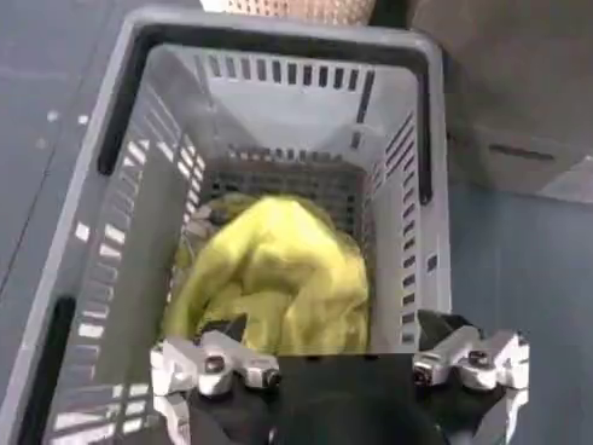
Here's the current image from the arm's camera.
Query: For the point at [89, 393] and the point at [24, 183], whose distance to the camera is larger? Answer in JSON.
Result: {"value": "point at [24, 183]"}
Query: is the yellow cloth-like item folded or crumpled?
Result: crumpled in a heap
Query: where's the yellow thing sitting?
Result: It's inside the grey plastic basket.
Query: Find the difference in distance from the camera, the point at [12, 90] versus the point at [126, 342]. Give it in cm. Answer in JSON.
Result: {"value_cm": 28.2}
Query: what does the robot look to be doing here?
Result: picking up or dropping off laundry-like items
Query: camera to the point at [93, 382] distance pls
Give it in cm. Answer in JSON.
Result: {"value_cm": 36.5}
